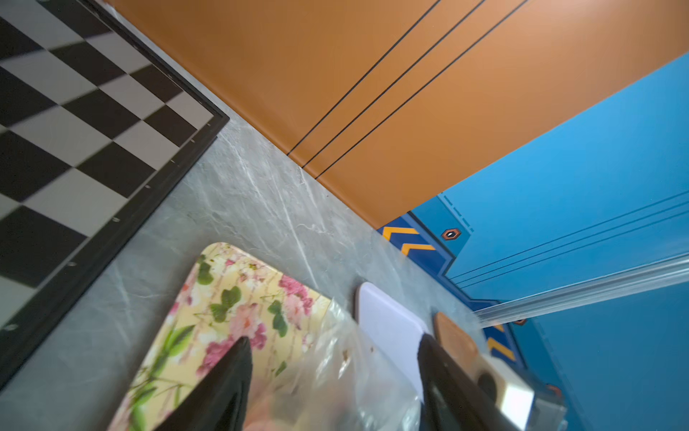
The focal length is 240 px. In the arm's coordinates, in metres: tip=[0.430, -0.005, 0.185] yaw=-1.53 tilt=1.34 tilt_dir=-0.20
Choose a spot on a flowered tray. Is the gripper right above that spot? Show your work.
Flowered tray: at (238, 298)
Where the gripper would land: (180, 402)
Gap right in the image ~ 0.019 m
Gap up in the image ~ 0.082 m
Image right, in the arm's axes = (cos(yaw), sin(yaw)) = (cos(-1.53), sin(-1.53)) = (0.041, -0.999)
Image up, in the arm's axes = (-sin(yaw), cos(yaw)) = (0.999, 0.041)
Move = gap right * image right + gap up * image up = 0.019 * (0.041, -0.999) + 0.082 * (0.999, 0.041) = (0.083, -0.016) m
New position = tip + move = (0.430, -0.005) + (0.083, -0.016) = (0.513, -0.021) m
Length of the move = sqrt(0.083**2 + (-0.016)**2) = 0.085 m
Lined up (within 0.02 m)? 0.085 >= 0.02, so no
